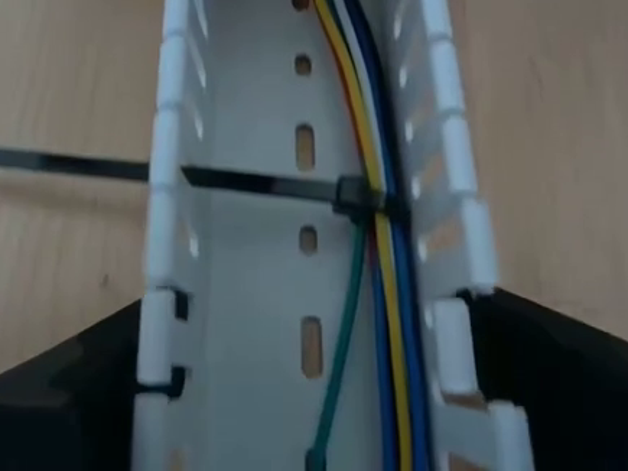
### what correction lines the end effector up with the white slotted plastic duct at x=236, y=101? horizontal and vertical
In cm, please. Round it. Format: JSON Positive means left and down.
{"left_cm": 2, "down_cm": -4}

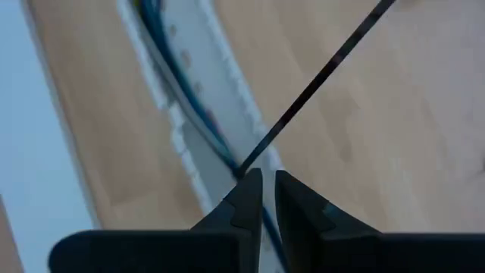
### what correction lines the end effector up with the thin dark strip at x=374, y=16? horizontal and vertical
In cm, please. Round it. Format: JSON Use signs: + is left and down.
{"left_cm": -10, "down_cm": -8}

